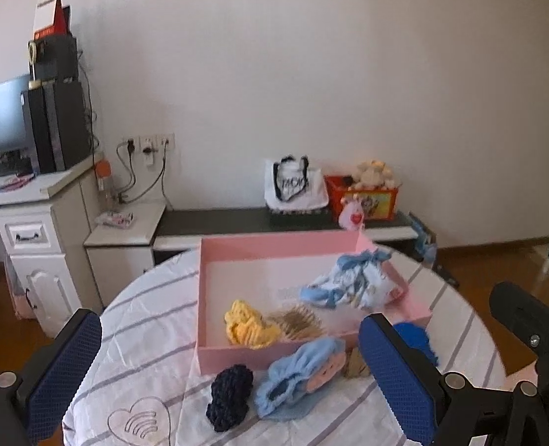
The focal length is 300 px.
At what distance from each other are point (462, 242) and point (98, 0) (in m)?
2.932

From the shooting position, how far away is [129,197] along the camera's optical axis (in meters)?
1.624

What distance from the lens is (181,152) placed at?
1576mm

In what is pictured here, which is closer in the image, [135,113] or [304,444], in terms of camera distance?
[304,444]

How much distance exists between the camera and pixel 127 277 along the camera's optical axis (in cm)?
137.1

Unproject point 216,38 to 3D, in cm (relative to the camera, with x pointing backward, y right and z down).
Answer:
(-136.0, -26.6, -94.6)

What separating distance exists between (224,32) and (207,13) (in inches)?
5.57

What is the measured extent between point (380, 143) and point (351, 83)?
38.9 cm

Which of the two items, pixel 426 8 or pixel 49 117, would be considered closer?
pixel 49 117

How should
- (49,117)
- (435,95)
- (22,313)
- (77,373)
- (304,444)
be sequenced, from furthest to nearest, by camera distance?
(435,95)
(22,313)
(49,117)
(304,444)
(77,373)

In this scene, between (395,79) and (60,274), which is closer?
(60,274)

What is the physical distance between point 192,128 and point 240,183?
0.404 meters

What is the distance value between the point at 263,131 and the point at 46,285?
1366 mm

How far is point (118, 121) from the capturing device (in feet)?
4.753

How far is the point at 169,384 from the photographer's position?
1.010ft

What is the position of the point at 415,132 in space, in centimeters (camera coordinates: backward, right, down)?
(-171.8, 88.3, -55.0)

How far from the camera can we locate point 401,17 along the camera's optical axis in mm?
1408

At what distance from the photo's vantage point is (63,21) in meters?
1.012

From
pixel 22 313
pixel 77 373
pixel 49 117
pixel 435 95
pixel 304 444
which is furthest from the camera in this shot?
pixel 435 95

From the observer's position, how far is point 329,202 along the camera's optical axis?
1629mm

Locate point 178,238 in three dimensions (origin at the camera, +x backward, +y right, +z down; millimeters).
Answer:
(-1358, -435, 71)

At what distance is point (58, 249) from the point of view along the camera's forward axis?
1078 mm

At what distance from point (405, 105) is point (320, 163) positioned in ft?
2.121
